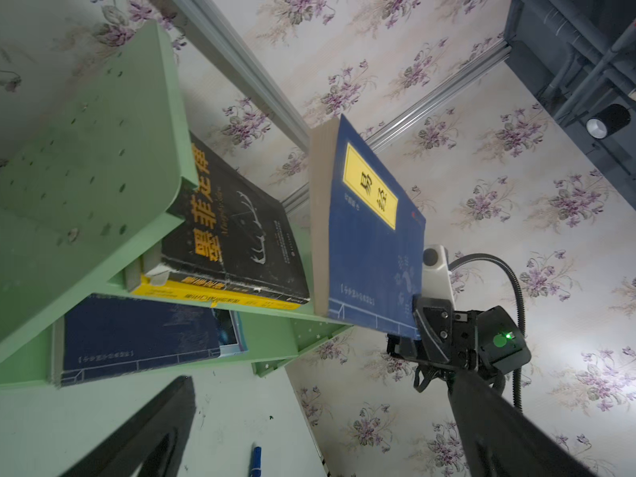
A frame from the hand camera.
Operator: please estimate depth for the point at (324, 112)
Robot: 0.645 m
Operator: Let me know the depth of the point at (194, 297).
Robot: 0.218 m
Operator: how far apart the point at (474, 268) and the point at (197, 146)
Robot: 0.711 m
Operator: Between the point at (632, 79) and the point at (460, 377), how far is it?
Robot: 2.700 m
Operator: distance camera the point at (474, 268)
Robot: 0.704 m
Operator: Next: depth of the point at (197, 146) minus depth of the point at (460, 377).
Robot: 0.180 m
